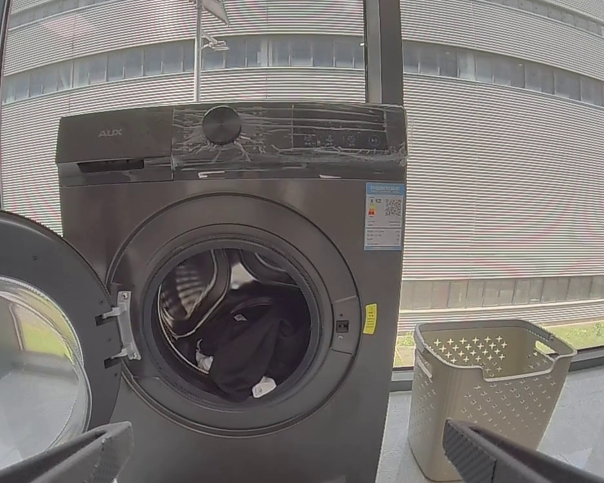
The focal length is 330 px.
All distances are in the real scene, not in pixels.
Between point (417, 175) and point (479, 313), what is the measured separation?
547 millimetres

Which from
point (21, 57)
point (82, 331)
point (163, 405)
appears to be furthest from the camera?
point (21, 57)

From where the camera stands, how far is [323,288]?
21.87 inches

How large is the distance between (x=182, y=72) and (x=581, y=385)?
1.887m

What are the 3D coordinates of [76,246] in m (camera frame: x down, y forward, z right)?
(0.006, 0.502, -0.385)

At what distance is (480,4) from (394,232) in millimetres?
1029

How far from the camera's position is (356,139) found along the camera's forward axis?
50.6 cm

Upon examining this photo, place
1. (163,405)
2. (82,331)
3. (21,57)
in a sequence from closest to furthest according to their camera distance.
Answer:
(82,331), (163,405), (21,57)

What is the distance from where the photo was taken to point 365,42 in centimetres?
100.0

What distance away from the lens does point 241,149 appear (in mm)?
491

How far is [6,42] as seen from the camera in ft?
3.102

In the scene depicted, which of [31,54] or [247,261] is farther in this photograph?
[31,54]

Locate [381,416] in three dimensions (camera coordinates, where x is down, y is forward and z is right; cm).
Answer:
(34.0, 59.8, 15.8)

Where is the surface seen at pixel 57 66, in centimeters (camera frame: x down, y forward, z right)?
(-66.6, 98.4, -90.1)

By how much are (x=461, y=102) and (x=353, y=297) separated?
0.842 meters

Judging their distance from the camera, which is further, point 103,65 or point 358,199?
point 103,65

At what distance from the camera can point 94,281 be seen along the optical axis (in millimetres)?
458

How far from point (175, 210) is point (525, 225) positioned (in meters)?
1.155

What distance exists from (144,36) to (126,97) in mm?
228

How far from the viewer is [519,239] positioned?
1087 mm

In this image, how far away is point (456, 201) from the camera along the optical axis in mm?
1051

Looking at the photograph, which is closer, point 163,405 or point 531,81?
point 163,405

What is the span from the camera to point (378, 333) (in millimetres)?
567
